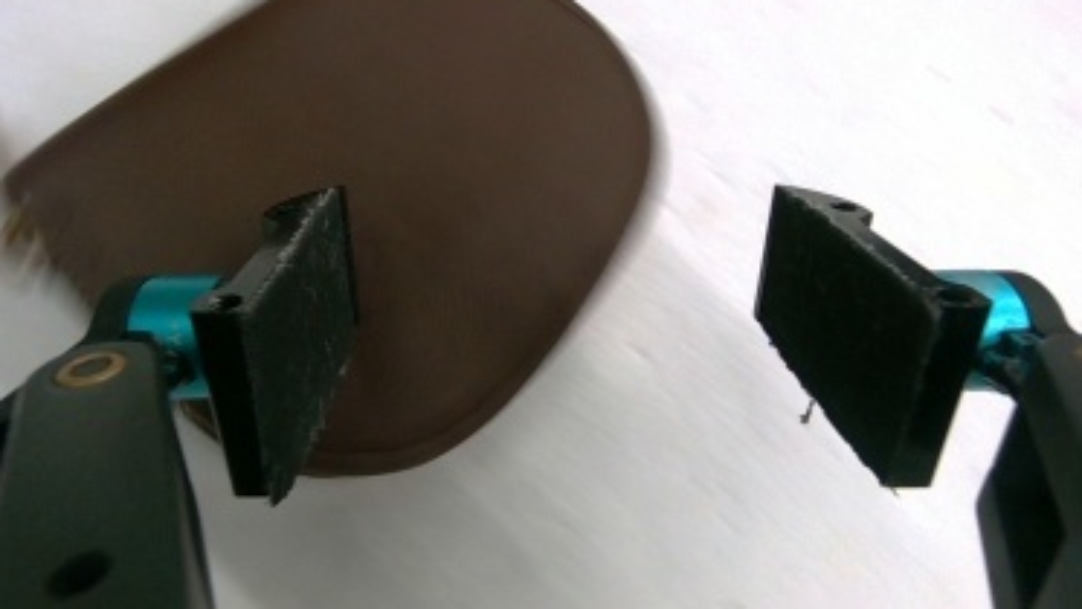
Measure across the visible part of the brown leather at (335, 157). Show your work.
True span ≈ 10.3 cm
Opposite edges: (190, 48), (564, 331)
Span in pixels = √((564 - 190)² + (331 - 48)²) = 469 px
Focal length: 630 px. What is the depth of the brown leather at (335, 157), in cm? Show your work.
Depth = focal length · true span / span in pixels = 630 · 10.3 / 469 = 13.8 cm
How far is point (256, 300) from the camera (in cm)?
7.2
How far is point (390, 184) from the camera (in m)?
0.136
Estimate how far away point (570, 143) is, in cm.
15.6
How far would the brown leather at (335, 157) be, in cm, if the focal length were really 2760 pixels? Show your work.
Depth = focal length · true span / span in pixels = 2760 · 10.3 / 469 = 60.6 cm
